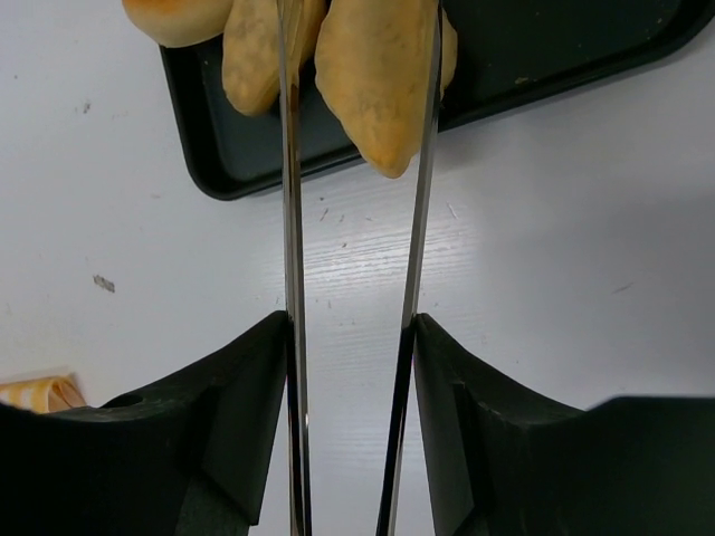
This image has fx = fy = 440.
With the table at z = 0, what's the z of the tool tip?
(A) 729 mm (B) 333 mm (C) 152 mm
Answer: (C)
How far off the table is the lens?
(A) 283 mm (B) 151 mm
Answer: (A)
